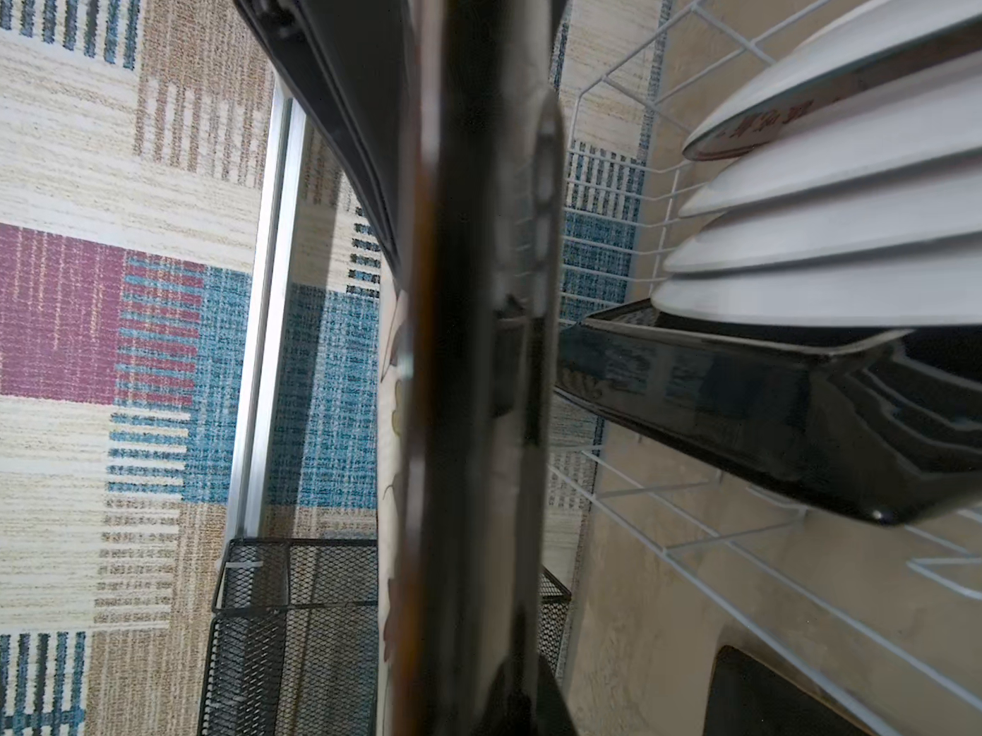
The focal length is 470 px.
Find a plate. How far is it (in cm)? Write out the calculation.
Location: (963, 104)
Edge pixels: (925, 70), (949, 155)
Apparent size = sqrt((949 - 925)^2 + (155 - 70)^2) = 88 px
Physical size: about 2.4 cm
Depth = focal length * physical size / apparent size = 470 * 2.4 / 88 = 12.8 cm
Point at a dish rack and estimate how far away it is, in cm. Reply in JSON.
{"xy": [620, 189], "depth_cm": 57.1}
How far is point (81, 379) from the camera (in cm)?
42.2
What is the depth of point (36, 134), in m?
0.39
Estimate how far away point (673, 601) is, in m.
0.42
